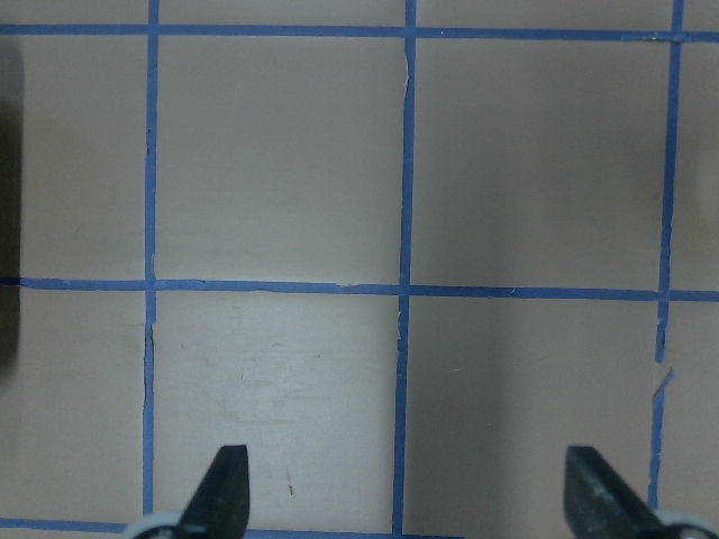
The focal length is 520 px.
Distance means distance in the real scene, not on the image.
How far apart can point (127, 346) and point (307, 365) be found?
0.17 metres

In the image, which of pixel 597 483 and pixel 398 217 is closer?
pixel 597 483

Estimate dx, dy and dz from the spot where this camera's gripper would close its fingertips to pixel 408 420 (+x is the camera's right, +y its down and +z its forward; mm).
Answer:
(31, 83, 332)

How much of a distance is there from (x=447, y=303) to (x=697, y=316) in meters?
0.23

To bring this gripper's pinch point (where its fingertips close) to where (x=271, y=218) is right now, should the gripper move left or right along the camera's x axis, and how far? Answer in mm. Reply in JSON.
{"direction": "left", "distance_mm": 98}

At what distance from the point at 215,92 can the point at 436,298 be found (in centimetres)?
28.1

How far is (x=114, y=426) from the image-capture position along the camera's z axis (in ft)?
1.63

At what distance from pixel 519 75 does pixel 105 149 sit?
0.39 m

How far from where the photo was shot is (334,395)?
492 millimetres

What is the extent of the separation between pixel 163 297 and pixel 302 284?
0.434ft

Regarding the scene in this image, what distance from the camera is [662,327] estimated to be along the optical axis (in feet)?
1.59

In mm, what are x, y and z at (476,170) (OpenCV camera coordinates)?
(106, -94, 483)

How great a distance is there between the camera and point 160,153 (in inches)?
19.17

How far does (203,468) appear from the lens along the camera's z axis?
0.50 meters

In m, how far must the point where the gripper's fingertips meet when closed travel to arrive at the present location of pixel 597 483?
0.06

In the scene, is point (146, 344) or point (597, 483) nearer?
point (597, 483)

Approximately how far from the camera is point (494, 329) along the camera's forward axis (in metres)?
0.49

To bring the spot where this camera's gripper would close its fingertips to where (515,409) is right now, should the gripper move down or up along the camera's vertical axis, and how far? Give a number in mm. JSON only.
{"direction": "down", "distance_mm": 72}

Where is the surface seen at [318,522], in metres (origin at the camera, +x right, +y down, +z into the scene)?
(-0.042, 0.240, 0.497)

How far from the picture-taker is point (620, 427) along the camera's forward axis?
489 millimetres

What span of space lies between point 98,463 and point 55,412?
0.06m

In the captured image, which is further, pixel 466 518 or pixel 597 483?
pixel 466 518

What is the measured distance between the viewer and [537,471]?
492mm

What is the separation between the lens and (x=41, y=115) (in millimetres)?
487

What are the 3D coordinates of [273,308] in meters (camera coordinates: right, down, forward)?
(-0.084, 0.034, 0.491)
